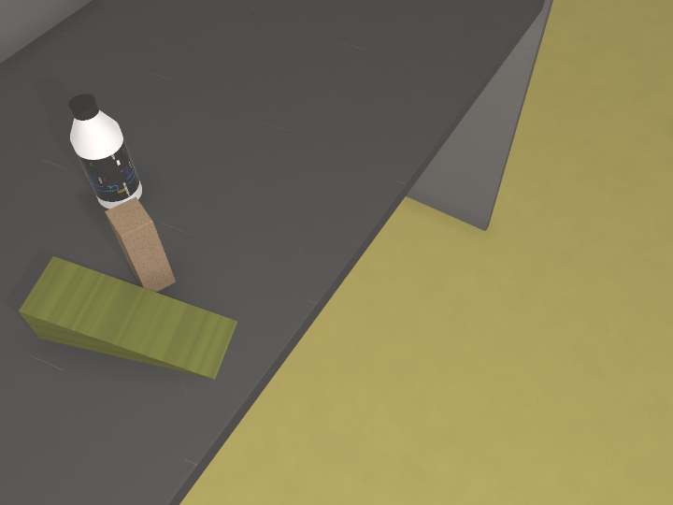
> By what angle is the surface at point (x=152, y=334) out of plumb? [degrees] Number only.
74
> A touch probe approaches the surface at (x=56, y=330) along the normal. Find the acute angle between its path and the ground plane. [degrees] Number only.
0
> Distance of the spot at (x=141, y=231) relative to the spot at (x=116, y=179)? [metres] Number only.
0.15
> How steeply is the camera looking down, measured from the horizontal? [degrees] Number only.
54
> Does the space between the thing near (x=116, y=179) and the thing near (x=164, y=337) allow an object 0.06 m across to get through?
Yep.
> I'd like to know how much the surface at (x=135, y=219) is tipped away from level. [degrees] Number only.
0
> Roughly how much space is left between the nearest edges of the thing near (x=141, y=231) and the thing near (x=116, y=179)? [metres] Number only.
0.10
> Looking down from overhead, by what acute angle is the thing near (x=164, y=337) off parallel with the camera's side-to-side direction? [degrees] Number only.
14
